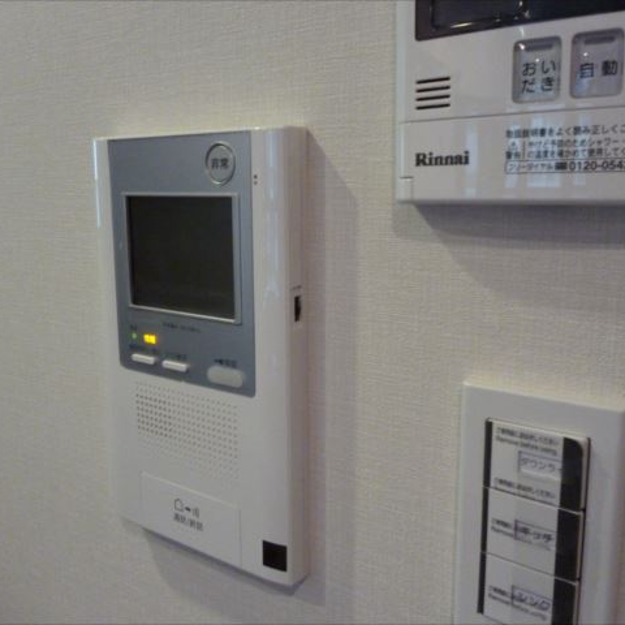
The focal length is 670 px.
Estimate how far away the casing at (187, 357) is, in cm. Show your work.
Edge pixels: (224, 130), (224, 564)
Real size ≈ 25.9 cm
Size in the image = 564 - 130 = 434 px
Depth = focal length × real size / size in the image = 670 × 25.9 / 434 = 40.0 cm
